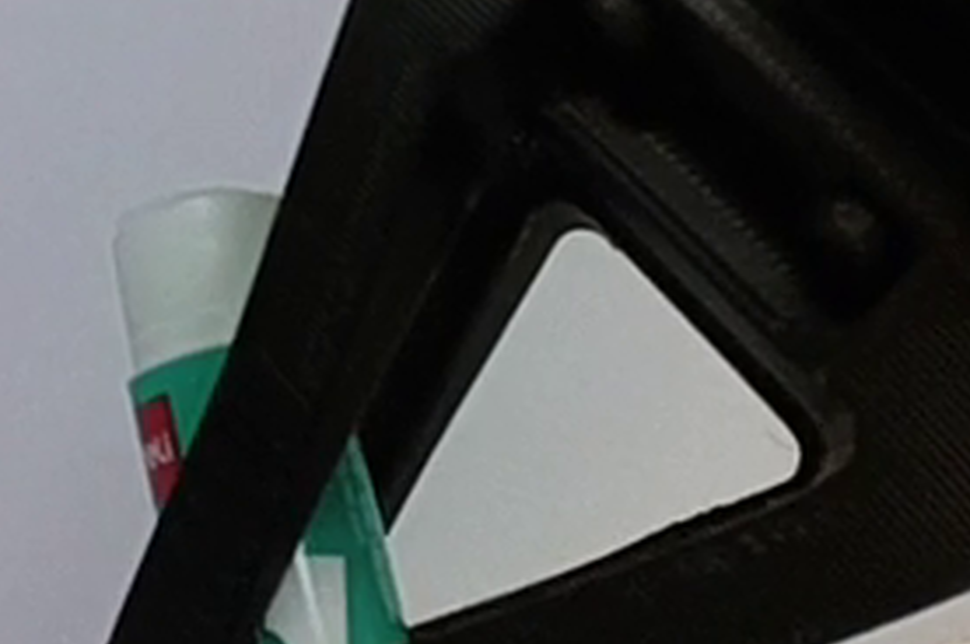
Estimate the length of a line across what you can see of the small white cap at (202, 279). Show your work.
True span ≈ 1.4 cm
Edges: (187, 194), (215, 345)
Apparent span = √((215 − 187)² + (345 − 194)²) = 154 px
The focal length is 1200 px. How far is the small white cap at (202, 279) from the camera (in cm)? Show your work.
Depth = focal length × true span / apparent span = 1200 × 1.4 / 154 = 10.9 cm
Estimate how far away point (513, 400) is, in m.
0.751
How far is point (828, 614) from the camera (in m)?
0.067
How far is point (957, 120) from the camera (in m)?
0.062
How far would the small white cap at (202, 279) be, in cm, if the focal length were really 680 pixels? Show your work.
Depth = focal length × true span / apparent span = 680 × 1.4 / 154 = 6.2 cm
